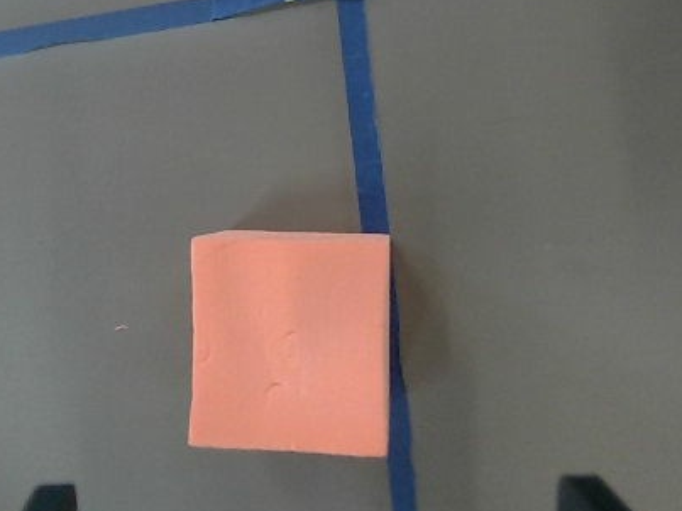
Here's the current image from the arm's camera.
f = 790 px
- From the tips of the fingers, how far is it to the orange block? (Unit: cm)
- approximately 7.2 cm
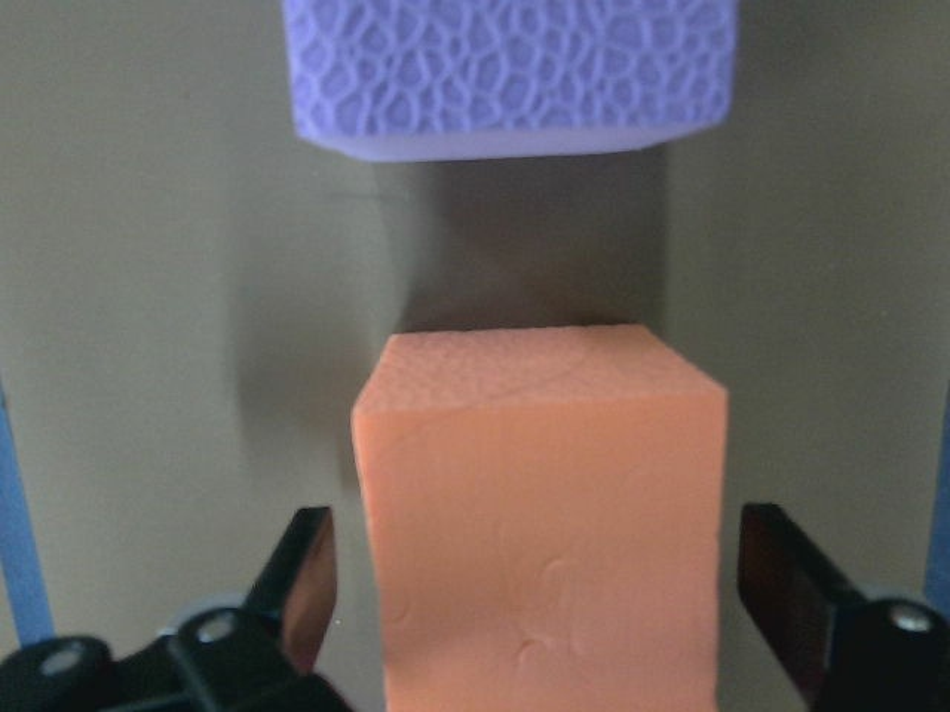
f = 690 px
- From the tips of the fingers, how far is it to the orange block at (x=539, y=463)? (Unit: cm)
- approximately 5.6 cm
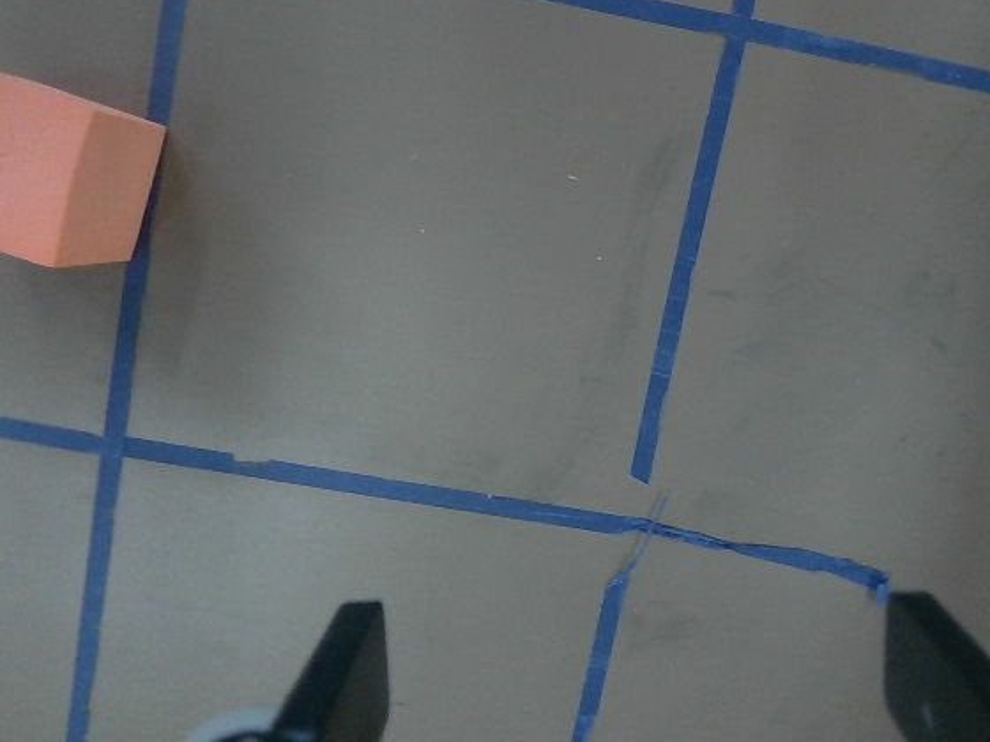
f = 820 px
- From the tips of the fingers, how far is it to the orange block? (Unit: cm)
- approximately 26.7 cm
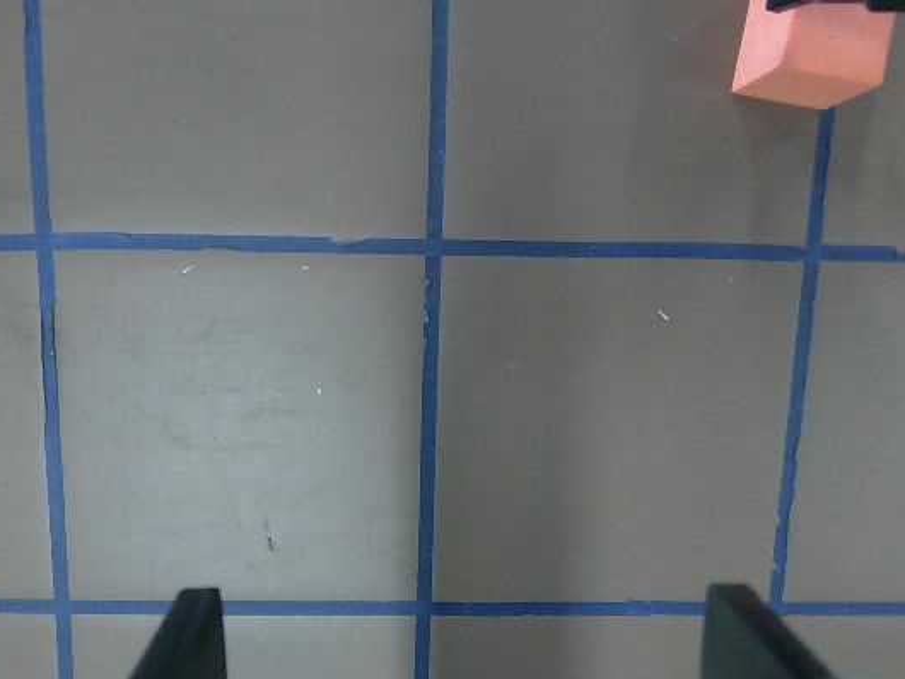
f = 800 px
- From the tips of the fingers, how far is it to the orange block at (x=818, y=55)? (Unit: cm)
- approximately 41.2 cm
